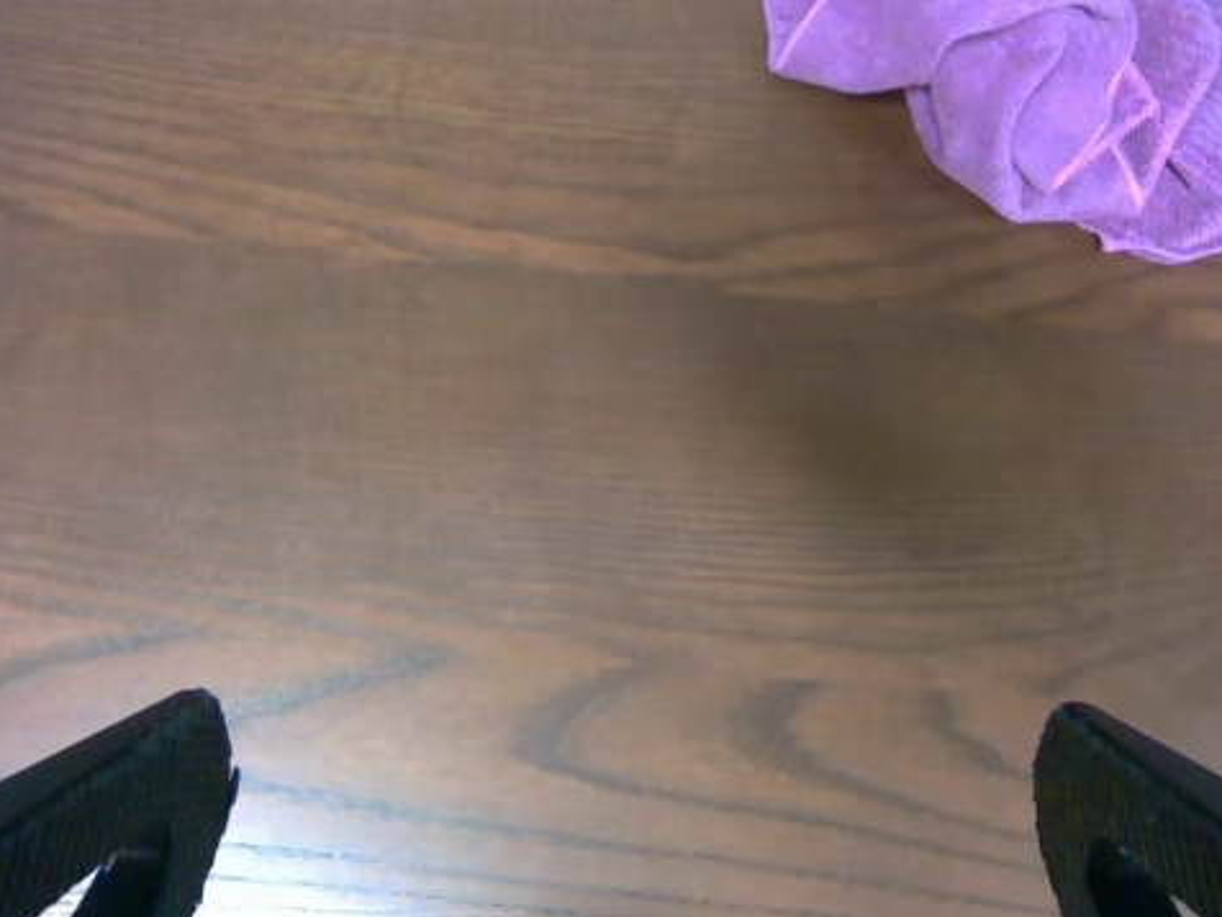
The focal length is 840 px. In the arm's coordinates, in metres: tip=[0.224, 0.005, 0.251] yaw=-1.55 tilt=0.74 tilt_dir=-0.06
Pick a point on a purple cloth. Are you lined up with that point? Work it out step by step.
Purple cloth: at (1153, 119)
Where the gripper would land if it went straight down: (578, 736)
Gap right in the picture ≈ 0.271 m
Gap up in the picture ≈ 0.285 m
Picture right, in the arm's axes = (cos(yaw), sin(yaw)) = (cos(-1.55), sin(-1.55)) = (0.021, -1.000)
Picture up, in the arm's axes = (-sin(yaw), cos(yaw)) = (1.000, 0.021)
Move = gap right × picture right + gap up × picture up = 0.271 × (0.021, -1.000) + 0.285 × (1.000, 0.021) = (0.291, -0.265) m
New position = tip + move = (0.224, 0.005) + (0.291, -0.265) = (0.515, -0.260) m
Length of the move = √(0.291² + (-0.265)²) = 0.394 m
Lined up (within 0.02 m)? 0.394 ≥ 0.02, so no
